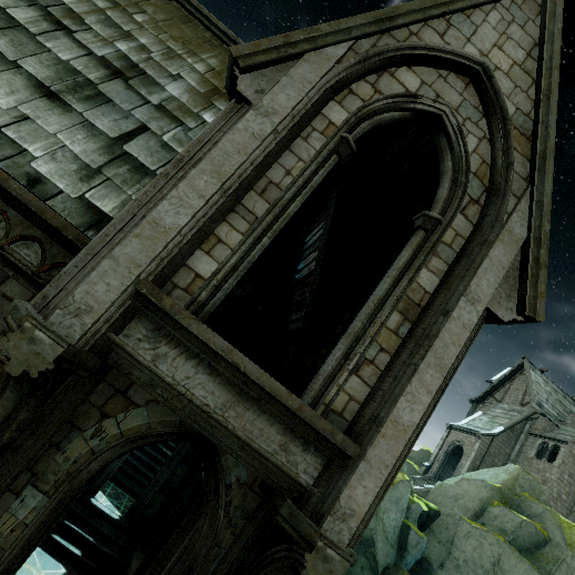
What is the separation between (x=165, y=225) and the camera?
13.2 ft

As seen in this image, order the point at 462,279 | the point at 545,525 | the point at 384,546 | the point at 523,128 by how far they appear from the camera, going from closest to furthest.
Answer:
1. the point at 462,279
2. the point at 523,128
3. the point at 384,546
4. the point at 545,525

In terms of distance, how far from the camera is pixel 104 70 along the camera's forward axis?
6414 mm

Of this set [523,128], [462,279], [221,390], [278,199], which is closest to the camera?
[221,390]

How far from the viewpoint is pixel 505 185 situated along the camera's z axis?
545 centimetres

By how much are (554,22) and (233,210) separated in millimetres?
6232

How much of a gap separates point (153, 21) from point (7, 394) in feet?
26.5

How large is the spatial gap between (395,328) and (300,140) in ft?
9.30

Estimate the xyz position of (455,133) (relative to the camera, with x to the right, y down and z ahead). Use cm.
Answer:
(258, -236, 564)

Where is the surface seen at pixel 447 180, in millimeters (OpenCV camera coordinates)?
(2465, -1639, 5608)

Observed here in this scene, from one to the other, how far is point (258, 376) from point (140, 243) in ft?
6.53

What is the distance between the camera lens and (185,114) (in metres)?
6.87

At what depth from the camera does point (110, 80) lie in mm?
6364

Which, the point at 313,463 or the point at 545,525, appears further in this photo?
the point at 545,525

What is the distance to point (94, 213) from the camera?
4967 millimetres

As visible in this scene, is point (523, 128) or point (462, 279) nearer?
point (462, 279)

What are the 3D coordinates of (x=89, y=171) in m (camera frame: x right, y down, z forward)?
(-2.95, -1.71, 5.25)

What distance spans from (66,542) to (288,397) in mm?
9246

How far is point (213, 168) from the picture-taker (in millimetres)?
4283

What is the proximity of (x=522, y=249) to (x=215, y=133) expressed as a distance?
4.61 meters

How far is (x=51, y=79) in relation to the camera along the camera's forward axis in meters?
5.73

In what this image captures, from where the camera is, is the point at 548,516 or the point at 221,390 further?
the point at 548,516

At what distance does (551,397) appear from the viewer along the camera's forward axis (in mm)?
36348
